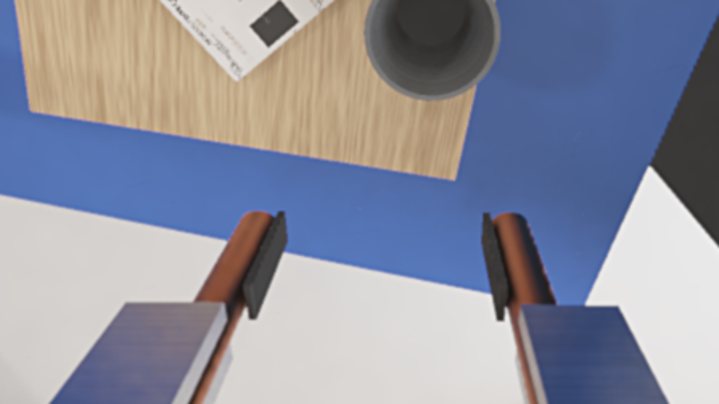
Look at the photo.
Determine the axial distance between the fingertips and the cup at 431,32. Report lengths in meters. 0.21 m.
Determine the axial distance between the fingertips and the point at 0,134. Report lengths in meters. 0.22 m.
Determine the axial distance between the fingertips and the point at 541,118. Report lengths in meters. 0.21 m.
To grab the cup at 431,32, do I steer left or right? Right.
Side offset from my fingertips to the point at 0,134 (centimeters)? 29 cm to the left.
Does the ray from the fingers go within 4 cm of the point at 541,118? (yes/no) No.
